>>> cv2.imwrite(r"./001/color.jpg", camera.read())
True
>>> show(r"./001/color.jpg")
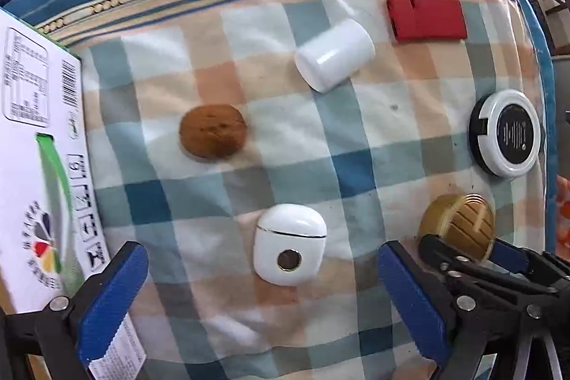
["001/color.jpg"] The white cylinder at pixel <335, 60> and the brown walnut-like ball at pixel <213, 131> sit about 8.3 cm from each other.
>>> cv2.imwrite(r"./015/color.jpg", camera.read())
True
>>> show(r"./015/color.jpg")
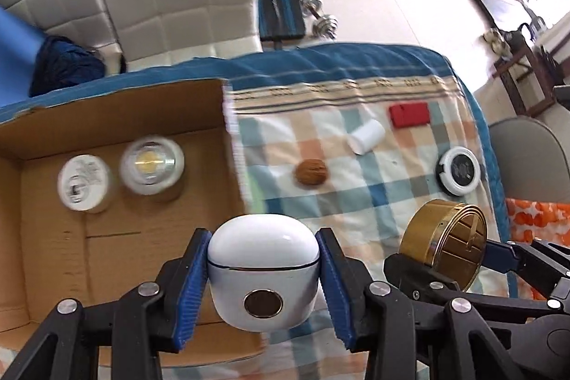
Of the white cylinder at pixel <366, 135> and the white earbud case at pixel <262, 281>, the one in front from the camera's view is the white earbud case.
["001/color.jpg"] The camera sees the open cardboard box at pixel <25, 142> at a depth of 10.6 cm.
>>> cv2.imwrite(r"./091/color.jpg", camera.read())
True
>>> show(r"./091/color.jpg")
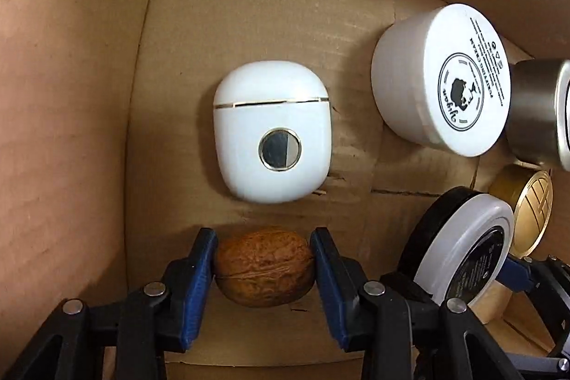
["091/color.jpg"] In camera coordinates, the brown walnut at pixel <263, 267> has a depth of 9.3 cm.
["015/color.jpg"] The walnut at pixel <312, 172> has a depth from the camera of 33.2 cm.
